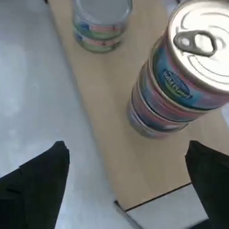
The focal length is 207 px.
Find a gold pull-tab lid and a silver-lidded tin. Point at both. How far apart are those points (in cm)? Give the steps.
Gold pull-tab lid: pixel (214, 47), depth ≈ 14.7 cm
Silver-lidded tin: pixel (101, 20), depth ≈ 26.5 cm
Gap across the image ≈ 11.4 cm
Depth gap = 26.5 − 14.7 = 11.8 cm
Distance = √(gap across the image² + depth gap²) = √(11.4² + 11.8²) = 16.4 cm
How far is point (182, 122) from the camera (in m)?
0.212
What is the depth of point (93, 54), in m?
0.324
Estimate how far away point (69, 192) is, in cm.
30.3
